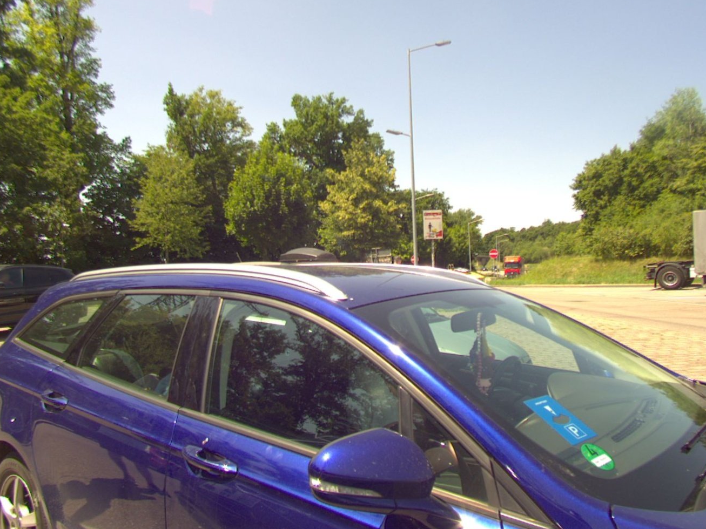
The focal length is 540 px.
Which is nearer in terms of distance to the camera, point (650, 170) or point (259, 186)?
point (259, 186)

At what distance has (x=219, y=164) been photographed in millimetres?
50255

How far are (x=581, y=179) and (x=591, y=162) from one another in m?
2.49

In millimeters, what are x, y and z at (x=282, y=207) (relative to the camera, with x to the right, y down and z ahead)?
(-4609, -3622, 34781)

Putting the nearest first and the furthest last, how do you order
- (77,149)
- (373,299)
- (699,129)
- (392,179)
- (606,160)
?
(373,299) → (392,179) → (77,149) → (699,129) → (606,160)

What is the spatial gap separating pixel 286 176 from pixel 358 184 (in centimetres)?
1281

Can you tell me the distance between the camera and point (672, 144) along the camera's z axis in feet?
146

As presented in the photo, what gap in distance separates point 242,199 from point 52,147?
436 inches

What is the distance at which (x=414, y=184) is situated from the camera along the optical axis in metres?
27.3

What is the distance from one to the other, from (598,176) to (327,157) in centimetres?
3504

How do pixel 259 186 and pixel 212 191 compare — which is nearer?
pixel 259 186

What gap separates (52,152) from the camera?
96.6 ft

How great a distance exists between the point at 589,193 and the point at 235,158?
31.9 metres

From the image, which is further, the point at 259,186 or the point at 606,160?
the point at 606,160

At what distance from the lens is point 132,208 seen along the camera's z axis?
123 feet

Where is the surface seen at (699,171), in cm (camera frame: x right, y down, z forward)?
(2414, -629, 3865)

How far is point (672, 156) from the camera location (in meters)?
48.0

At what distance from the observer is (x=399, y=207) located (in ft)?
78.9

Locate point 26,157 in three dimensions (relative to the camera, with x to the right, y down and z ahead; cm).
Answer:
(-1655, -524, 2661)

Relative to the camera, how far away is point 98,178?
39606 millimetres

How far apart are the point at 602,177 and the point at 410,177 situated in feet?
91.3

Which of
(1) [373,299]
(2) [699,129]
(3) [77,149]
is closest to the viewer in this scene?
(1) [373,299]

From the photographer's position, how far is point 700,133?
43839mm
